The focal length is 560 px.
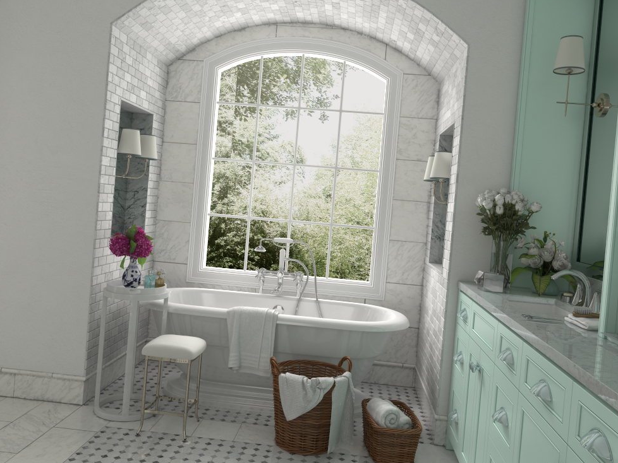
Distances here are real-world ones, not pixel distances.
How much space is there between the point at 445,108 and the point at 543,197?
1.19 metres

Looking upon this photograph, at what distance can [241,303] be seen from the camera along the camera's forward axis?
16.0ft

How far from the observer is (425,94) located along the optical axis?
4.97 meters

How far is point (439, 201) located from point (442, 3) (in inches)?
60.1

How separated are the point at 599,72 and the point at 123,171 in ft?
12.2

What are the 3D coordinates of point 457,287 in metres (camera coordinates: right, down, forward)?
(1.01, 0.38, 3.83)

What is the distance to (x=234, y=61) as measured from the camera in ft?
16.7

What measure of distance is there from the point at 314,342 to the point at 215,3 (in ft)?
8.99

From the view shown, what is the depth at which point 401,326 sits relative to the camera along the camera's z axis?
417 centimetres

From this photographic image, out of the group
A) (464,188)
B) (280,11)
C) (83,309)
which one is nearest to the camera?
(464,188)

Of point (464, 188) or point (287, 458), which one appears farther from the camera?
point (464, 188)

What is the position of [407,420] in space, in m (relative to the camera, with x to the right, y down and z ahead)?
(0.63, 1.21, 3.62)

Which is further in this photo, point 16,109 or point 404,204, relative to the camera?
point 404,204

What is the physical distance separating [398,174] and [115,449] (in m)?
3.12

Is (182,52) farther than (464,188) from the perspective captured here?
Yes

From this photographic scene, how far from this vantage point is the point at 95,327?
4.14m

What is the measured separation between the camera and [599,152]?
3.43m

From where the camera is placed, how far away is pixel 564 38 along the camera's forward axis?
340 cm

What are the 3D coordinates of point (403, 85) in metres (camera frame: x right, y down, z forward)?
(0.85, -1.31, 4.98)

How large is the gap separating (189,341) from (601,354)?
257 centimetres

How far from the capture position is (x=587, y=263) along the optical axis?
3.49 meters

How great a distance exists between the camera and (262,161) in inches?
202

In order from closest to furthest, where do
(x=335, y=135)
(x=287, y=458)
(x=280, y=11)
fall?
1. (x=287, y=458)
2. (x=280, y=11)
3. (x=335, y=135)
